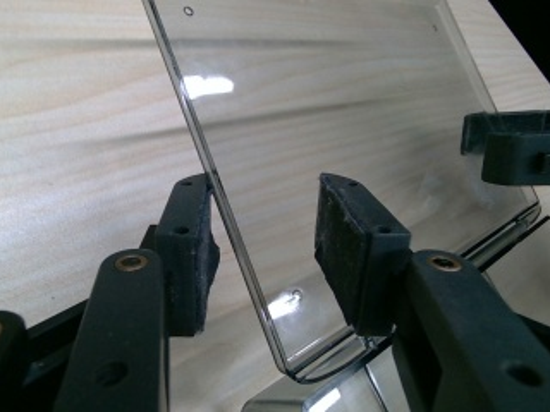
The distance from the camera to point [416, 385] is 7.1 centimeters.
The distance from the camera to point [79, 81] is 14.4 centimeters.
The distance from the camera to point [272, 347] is 14.2 centimeters.
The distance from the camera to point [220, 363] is 12.9 centimeters.
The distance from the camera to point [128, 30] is 16.8 centimeters.
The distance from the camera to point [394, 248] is 8.0 centimeters.
